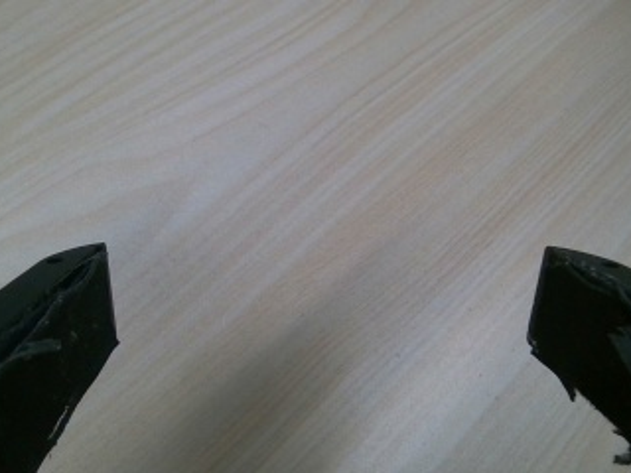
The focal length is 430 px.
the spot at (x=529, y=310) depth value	17.2 cm
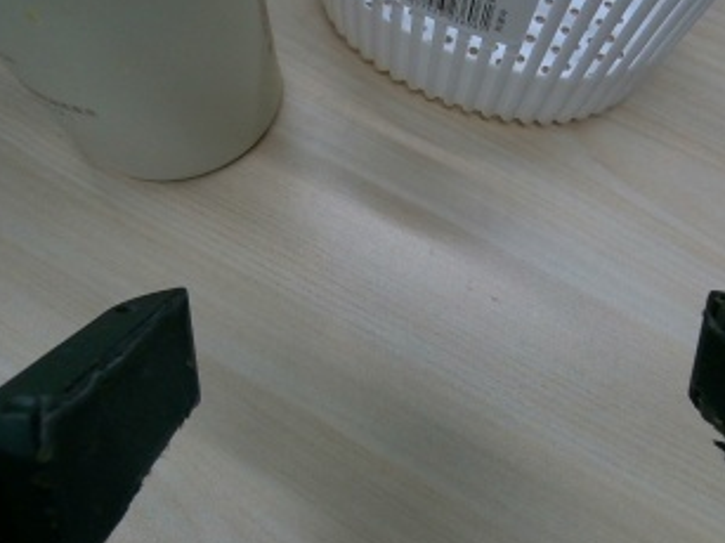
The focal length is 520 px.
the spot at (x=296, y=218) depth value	18.4 cm
